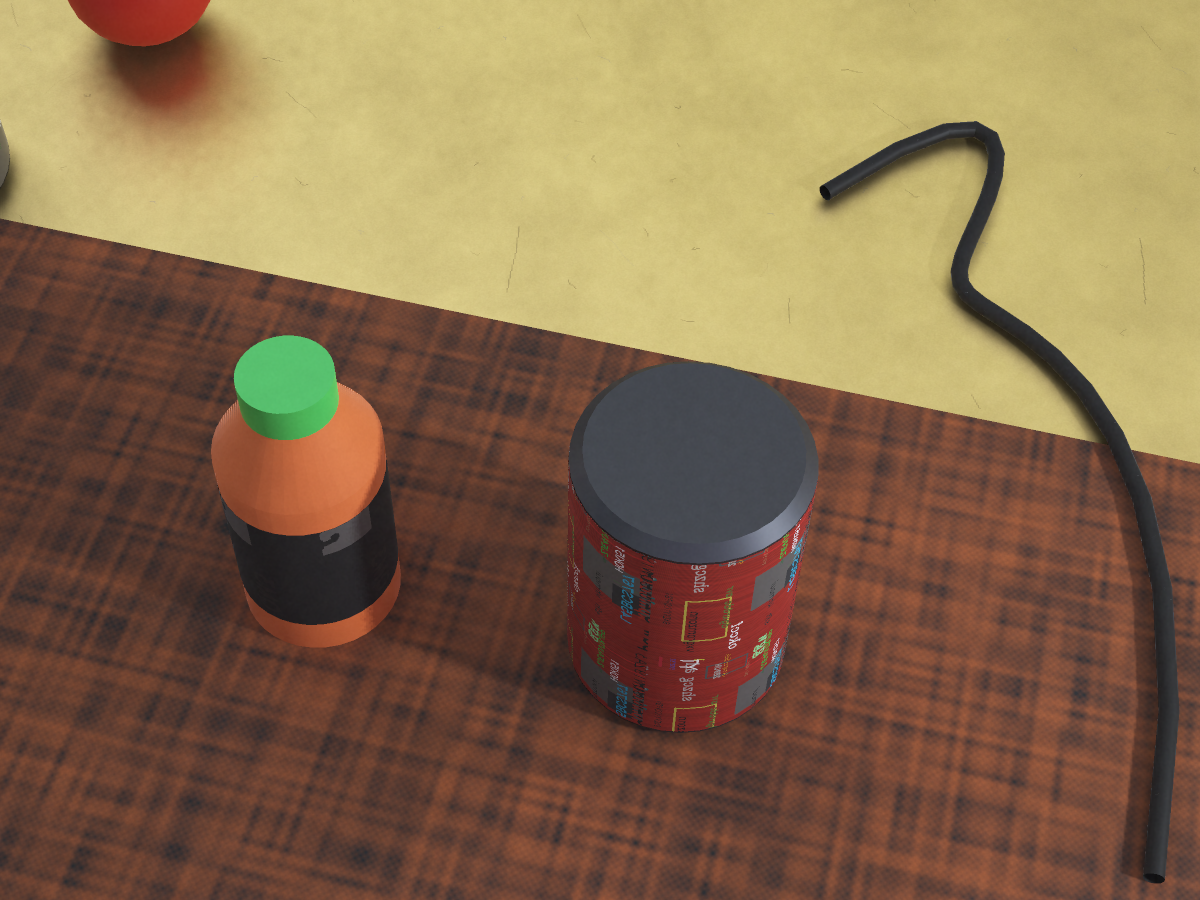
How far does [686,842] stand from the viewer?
59.6 cm

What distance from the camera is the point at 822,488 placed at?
0.679 metres

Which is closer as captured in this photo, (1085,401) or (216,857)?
(216,857)

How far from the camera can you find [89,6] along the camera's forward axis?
0.778m

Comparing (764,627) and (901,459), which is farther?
(901,459)

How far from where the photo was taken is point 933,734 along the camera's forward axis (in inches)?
24.43

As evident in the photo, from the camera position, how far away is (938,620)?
64.7 cm

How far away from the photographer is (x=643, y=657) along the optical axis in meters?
0.580

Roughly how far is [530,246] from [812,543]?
0.175 meters

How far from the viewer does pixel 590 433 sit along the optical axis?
55.4 cm

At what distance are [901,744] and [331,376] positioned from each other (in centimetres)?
22.3

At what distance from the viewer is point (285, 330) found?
71.9cm

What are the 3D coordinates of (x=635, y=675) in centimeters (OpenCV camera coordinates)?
(1.1, 7.1, 59.1)

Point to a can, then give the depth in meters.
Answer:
(685, 542), 0.532 meters

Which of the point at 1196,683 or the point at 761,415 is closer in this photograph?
the point at 761,415

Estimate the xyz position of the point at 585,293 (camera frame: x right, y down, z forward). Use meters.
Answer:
(-0.006, -0.061, 0.734)

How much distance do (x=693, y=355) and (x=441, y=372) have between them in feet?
0.316

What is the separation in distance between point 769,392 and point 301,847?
0.206 metres
